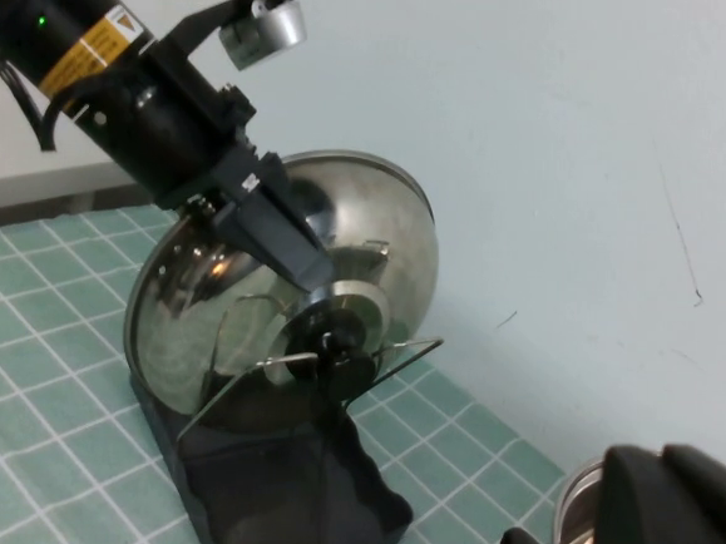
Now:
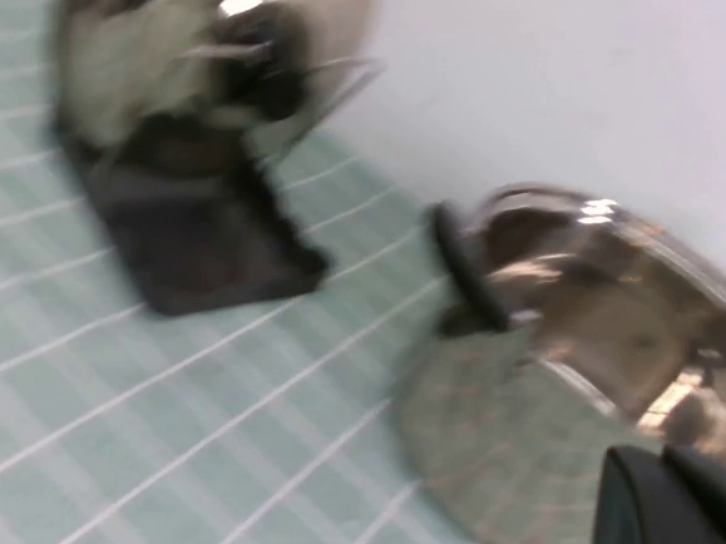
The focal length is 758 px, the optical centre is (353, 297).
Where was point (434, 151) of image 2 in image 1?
[517, 364]
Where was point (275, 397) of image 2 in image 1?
out of view
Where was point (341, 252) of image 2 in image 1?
[421, 490]
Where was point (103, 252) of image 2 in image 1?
[176, 523]
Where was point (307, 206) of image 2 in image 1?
[385, 434]
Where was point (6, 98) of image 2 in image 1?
[93, 349]
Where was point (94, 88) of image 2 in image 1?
[170, 370]
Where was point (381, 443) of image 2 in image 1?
out of view
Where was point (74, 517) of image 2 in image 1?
out of view
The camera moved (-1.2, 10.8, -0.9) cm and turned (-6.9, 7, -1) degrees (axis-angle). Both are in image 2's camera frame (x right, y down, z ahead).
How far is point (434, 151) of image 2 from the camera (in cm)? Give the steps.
In image 1: (517, 364)
Lens distortion: small
Corrected for the turn = (517, 364) rotated by (6.9, -7, 1) degrees = (421, 274)
Parallax in y = 274 - 151 = 123 px
Pixels from centre = 274 - 297 = -23 px
Depth = (focal length * move down - pixels from centre * move ahead) / parallax = (758 * 10.8 - (-23) * (-0.9)) / 123 = (8186.4 - 20.7) / 123 = 8165.7 / 123 = 66.4 cm
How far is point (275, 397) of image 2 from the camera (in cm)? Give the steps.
In image 1: out of view, so can't triangulate
Depth by eye: about 45.0 cm
